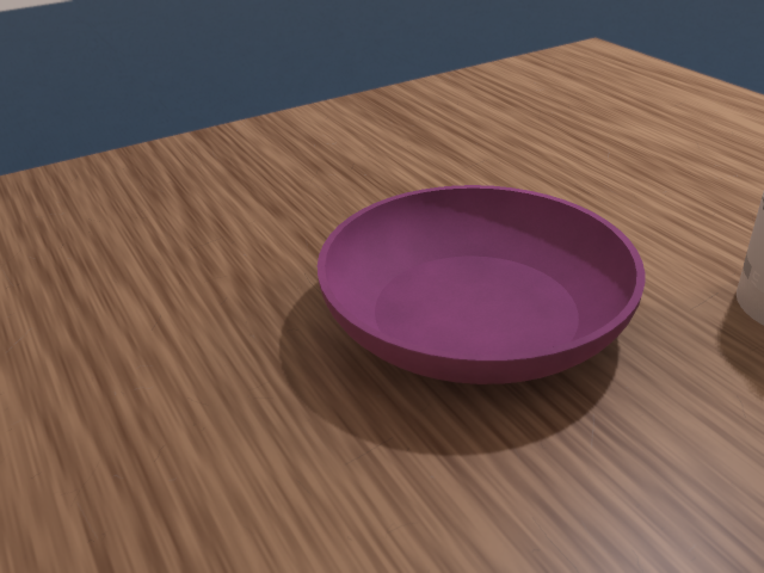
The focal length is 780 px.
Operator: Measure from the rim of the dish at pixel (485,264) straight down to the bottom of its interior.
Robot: 2.8 cm
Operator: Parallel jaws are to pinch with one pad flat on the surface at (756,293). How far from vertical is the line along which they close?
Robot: 89°
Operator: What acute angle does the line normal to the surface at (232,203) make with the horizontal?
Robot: 90°
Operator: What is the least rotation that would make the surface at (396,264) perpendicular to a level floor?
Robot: 57°
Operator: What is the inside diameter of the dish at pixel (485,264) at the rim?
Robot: 13.3 cm
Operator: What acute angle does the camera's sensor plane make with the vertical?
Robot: 34°
